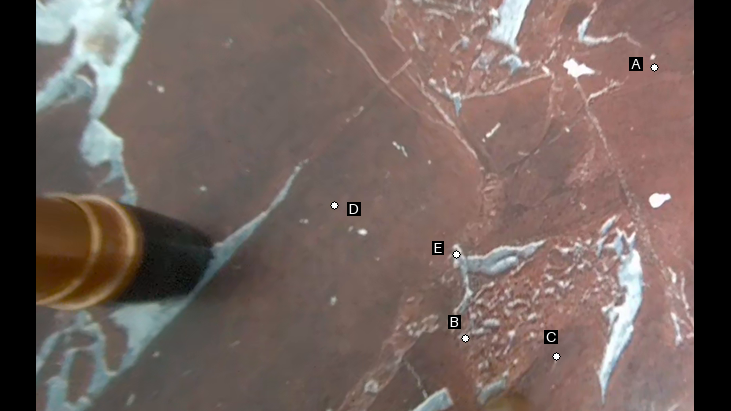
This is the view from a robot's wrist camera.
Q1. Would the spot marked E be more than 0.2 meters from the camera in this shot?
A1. nope

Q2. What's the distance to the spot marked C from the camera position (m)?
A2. 0.129 meters

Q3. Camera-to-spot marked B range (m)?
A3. 0.134 meters

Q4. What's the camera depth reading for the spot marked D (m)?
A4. 0.147 meters

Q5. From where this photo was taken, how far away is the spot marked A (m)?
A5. 0.131 meters

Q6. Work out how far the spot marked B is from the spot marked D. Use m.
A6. 0.047 meters

